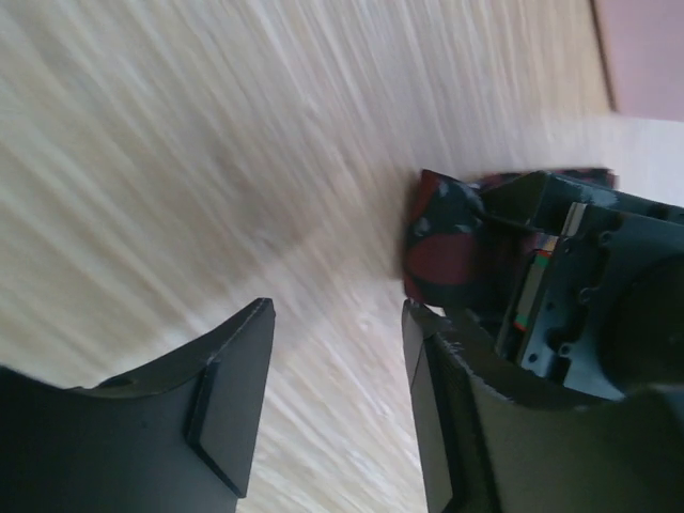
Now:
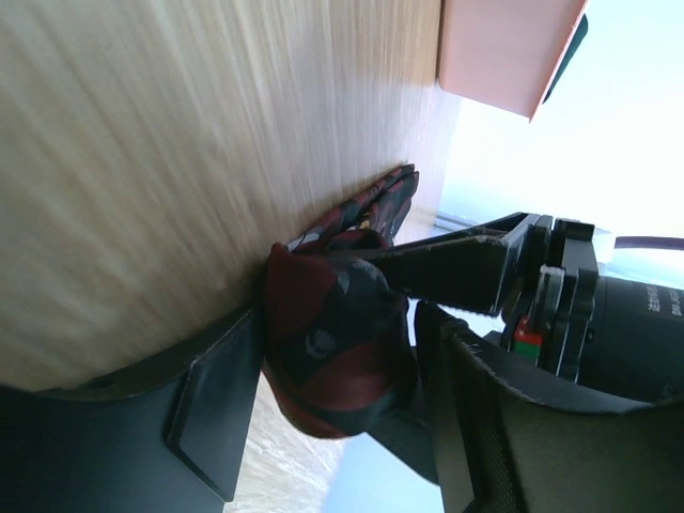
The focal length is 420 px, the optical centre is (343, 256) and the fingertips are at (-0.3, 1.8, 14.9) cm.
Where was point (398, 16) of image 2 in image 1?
[516, 41]
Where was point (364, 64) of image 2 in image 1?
[471, 77]
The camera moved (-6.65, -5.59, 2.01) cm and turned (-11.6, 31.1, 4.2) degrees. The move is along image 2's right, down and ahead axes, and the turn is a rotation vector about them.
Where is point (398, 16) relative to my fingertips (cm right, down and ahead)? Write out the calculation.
In image 1: (516, 41)
Lens distortion: small
Corrected for the turn = (516, 41) rotated by (11.6, -31.1, -4.2) degrees = (264, -68)
Shift in x = 264 - 398 = -134 px
Pixels from centre = 264 - 343 = -79 px
Depth = (focal length * move right - pixels from centre * move ahead) / shift = (420 * (-6.65) - (-79) * 2.01) / (-134) = (-2793 - (-158.79)) / (-134) = -2634.21 / (-134) = 19.7 cm
Right of the camera = (x - centre x) * depth / focal length = (398 - 343) * 19.7 / 420 = 2.6 cm
Down from the camera = (y - centre y) * depth / focal length = (16 - 256) * 19.7 / 420 = -11.3 cm
Offset = (right, down, depth) - fingertips = (2.6, -11.3, 19.7) - (-0.3, 1.8, 14.9) = (2.9, -13.1, 4.8) cm
Would the fingertips close on that exact spot? no
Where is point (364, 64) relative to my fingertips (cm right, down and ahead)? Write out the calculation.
In image 1: (471, 77)
Lens distortion: small
Corrected for the turn = (471, 77) rotated by (11.6, -31.1, -4.2) degrees = (219, -36)
Shift in x = 219 - 364 = -145 px
Pixels from centre = 219 - 343 = -124 px
Depth = (focal length * move right - pixels from centre * move ahead) / shift = (420 * (-6.65) - (-124) * 2.01) / (-145) = (-2793 - (-249.24)) / (-145) = -2543.76 / (-145) = 17.5 cm
Right of the camera = (x - centre x) * depth / focal length = (364 - 343) * 17.5 / 420 = 0.9 cm
Down from the camera = (y - centre y) * depth / focal length = (64 - 256) * 17.5 / 420 = -8.0 cm
Offset = (right, down, depth) - fingertips = (0.9, -8.0, 17.5) - (-0.3, 1.8, 14.9) = (1.2, -9.8, 2.6) cm
Would the fingertips close on that exact spot? no
